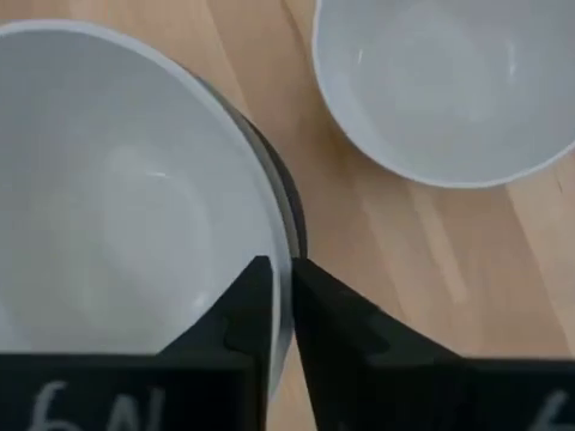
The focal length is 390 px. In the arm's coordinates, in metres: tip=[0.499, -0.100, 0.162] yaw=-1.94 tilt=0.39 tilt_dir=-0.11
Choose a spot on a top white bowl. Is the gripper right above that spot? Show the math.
Top white bowl: at (472, 84)
Where the gripper would land: (280, 243)
Offset right in the image ≈ 0.124 m
Offset up in the image ≈ 0.105 m
Image right, in the arm's axes = (cos(yaw), sin(yaw)) = (cos(-1.94), sin(-1.94)) = (-0.361, -0.933)
Image up, in the arm's axes = (-sin(yaw), cos(yaw)) = (0.933, -0.361)
Move = offset right * image right + offset up * image up = 0.124 * (-0.361, -0.933) + 0.105 * (0.933, -0.361) = (0.053, -0.154) m
Goal = tip + move = (0.499, -0.100) + (0.053, -0.154) = (0.552, -0.254) m
Length of the move = sqrt(0.053^2 + (-0.154)^2) = 0.163 m
Lined up (within 0.02 m)? 0.163 >= 0.02, so no
